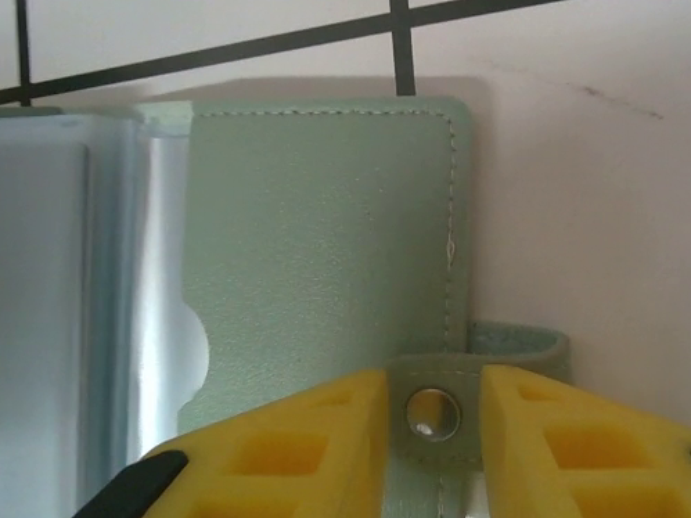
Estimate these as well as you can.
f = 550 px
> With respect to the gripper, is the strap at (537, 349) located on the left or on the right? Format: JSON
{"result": "right"}
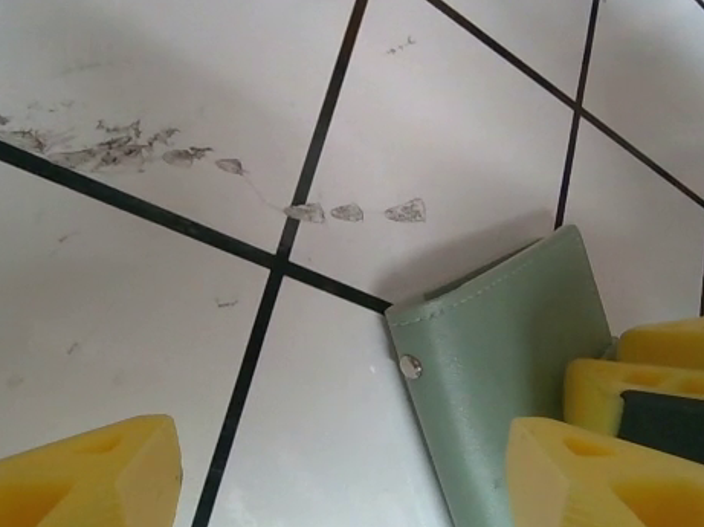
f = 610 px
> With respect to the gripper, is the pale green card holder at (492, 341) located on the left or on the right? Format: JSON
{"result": "right"}
